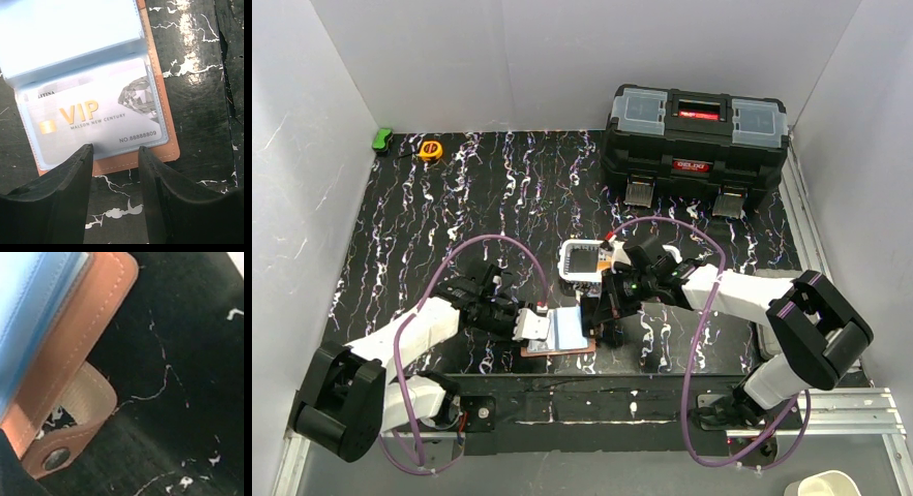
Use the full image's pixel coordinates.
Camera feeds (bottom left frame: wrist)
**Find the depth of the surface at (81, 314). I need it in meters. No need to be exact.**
approximately 0.15 m

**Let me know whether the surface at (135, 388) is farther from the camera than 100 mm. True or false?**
true

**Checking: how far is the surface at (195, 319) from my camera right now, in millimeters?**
approximately 156 mm

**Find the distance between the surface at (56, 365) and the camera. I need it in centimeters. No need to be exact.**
approximately 16 cm

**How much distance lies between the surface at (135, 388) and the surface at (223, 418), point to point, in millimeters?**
approximately 29 mm

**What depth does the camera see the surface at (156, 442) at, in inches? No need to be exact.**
approximately 7 in

